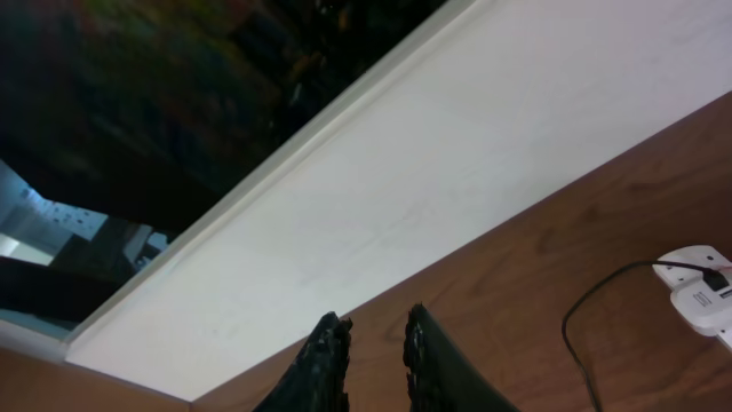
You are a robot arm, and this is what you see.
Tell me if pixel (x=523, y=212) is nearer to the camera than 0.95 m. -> Yes
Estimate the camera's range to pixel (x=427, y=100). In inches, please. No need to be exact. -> The depth is 21 in.
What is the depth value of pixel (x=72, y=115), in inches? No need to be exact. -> Looks like 52 in.
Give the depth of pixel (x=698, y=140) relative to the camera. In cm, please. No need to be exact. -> I'd estimate 55 cm.
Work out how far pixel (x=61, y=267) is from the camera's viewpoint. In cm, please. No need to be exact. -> I'd estimate 86 cm.
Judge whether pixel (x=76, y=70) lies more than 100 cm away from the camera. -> Yes
